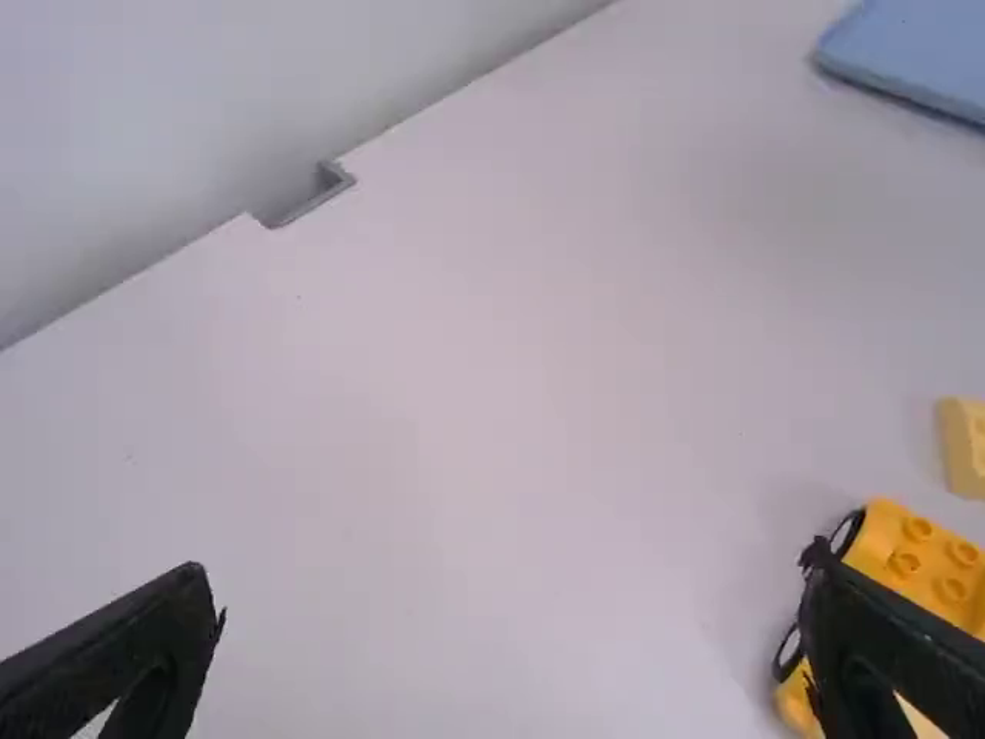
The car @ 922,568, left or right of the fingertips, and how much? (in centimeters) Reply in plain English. The TCP must translate sideways to align with the car @ 922,568, by 15.3 centimeters to the right.
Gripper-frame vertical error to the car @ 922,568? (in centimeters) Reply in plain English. The TCP, moving up or down in gripper coordinates to center on the car @ 922,568, needs to go 8.7 centimeters down.
